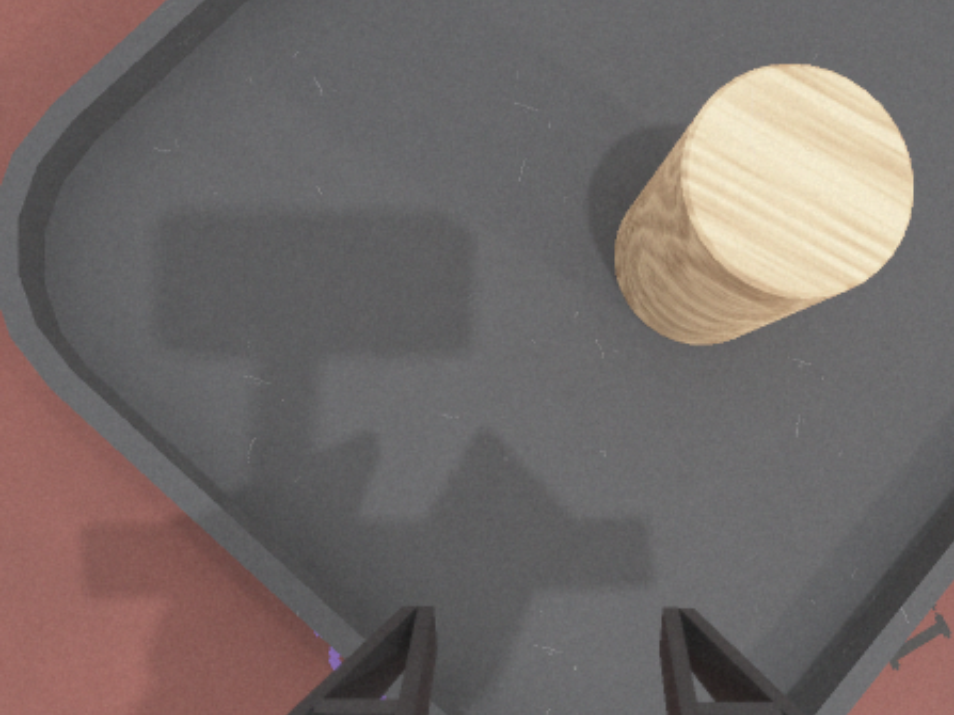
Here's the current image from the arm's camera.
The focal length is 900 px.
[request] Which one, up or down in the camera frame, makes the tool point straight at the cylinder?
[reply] Up
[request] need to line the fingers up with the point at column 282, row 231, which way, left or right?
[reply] Left
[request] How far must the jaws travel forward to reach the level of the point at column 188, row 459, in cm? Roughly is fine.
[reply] Approximately 11 cm
